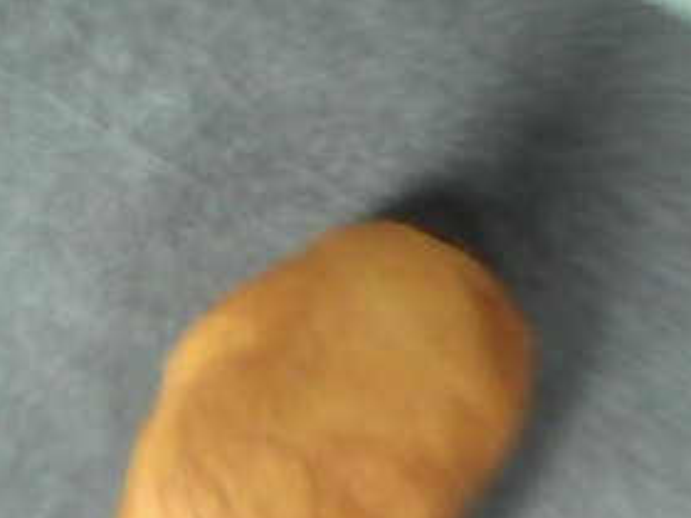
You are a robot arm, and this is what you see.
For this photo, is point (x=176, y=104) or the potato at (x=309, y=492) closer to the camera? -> The potato at (x=309, y=492)
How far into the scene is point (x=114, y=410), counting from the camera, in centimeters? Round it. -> About 21 centimeters
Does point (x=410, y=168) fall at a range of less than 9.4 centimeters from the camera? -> No
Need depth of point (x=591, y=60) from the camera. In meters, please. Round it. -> About 0.19 meters
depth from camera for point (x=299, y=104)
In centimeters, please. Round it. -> About 20 centimeters
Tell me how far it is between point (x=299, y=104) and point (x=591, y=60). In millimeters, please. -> About 50 millimeters
